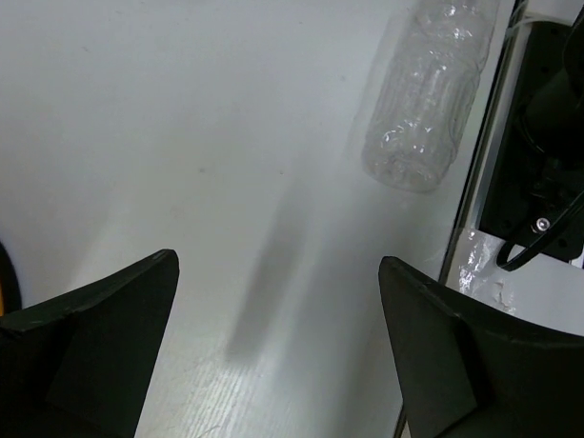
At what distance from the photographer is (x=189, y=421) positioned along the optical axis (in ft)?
0.804

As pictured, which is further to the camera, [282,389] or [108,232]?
[108,232]

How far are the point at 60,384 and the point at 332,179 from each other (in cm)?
23.9

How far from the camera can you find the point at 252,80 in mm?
318

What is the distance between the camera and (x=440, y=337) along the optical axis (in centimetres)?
8.7

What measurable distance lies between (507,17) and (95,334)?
40.3cm

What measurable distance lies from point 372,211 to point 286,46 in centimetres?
16.6

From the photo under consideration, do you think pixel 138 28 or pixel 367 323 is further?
pixel 138 28

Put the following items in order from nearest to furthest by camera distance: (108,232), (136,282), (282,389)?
(136,282)
(282,389)
(108,232)

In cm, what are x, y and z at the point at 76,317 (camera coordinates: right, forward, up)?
(-4.8, 8.3, -2.2)

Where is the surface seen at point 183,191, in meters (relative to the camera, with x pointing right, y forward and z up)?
(-0.084, 0.290, 0.021)

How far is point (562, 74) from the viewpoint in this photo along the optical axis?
0.814 ft

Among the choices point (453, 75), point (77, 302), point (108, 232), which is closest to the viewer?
point (77, 302)

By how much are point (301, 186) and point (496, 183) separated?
0.146m

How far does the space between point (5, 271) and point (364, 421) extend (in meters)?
0.275

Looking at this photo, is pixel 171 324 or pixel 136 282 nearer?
pixel 136 282

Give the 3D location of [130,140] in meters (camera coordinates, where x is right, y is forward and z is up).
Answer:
(-0.131, 0.303, 0.064)

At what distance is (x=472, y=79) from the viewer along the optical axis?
311 millimetres

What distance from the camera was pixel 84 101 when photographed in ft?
1.029

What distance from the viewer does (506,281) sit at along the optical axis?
0.263 meters

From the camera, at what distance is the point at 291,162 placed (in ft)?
0.972

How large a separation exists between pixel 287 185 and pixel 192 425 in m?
0.180

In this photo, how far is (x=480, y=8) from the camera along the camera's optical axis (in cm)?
33.3
